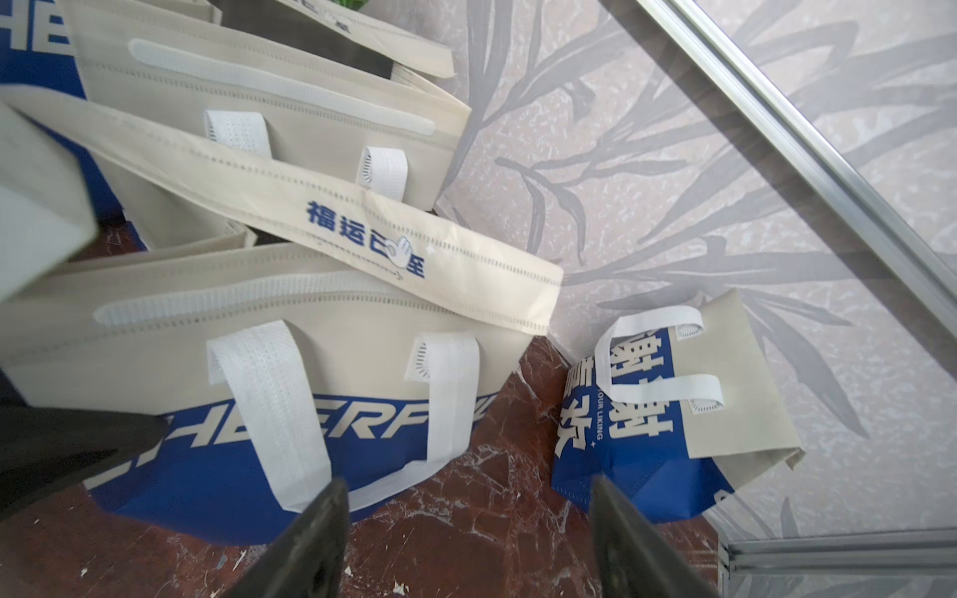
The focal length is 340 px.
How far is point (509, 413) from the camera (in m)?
0.471
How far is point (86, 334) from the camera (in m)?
0.104
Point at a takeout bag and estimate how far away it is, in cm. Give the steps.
Pixel: (673, 420)
Opposite edges: (554, 461), (768, 369)
Apparent span = √((768 − 554)² + (461 − 369)²) = 233 px
Physical span ≈ 24.7 cm
Distance = focal length × physical span / apparent span = 340 × 24.7 / 233 = 36.0 cm
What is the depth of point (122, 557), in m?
0.236
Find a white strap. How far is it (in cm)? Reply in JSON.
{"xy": [384, 165], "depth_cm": 22.5}
